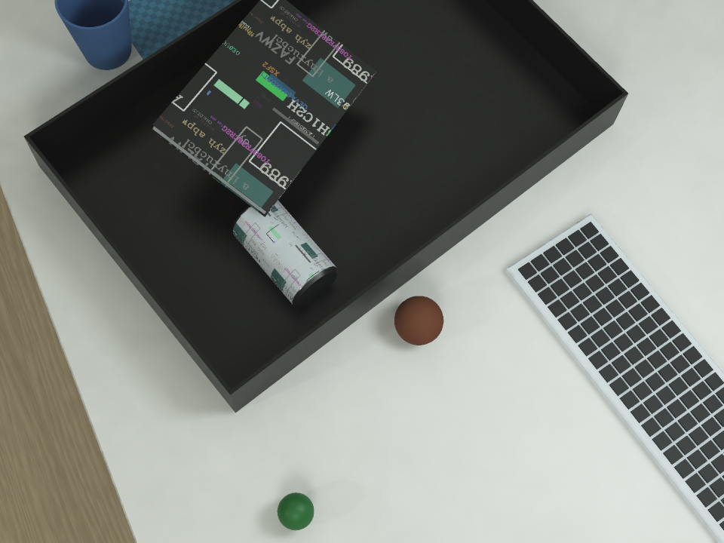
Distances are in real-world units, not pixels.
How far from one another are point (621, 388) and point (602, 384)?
0.071 feet

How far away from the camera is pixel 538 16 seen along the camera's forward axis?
1.384 meters

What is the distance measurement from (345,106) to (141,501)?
0.513 metres

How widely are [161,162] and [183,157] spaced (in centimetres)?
2.8

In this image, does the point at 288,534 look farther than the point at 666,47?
No

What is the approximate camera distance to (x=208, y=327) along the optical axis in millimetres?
1279

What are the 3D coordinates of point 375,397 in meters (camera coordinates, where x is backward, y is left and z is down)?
(-1.258, -0.016, 0.143)

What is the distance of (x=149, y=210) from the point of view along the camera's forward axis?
133.2 cm

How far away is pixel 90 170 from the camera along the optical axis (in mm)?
1350

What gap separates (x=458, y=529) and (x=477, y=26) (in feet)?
2.139

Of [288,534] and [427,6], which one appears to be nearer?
[288,534]

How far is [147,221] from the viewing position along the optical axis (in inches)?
52.25

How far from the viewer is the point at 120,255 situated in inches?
48.50

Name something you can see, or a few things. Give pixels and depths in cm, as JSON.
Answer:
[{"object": "cup", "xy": [100, 40], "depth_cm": 133.1}, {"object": "ball", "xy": [418, 320], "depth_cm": 123.6}]

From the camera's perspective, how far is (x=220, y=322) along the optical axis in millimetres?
1282

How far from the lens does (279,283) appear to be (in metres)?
1.257

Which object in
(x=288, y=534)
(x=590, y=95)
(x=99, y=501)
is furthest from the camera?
(x=99, y=501)

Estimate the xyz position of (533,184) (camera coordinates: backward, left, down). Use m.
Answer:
(-1.362, -0.212, -0.108)
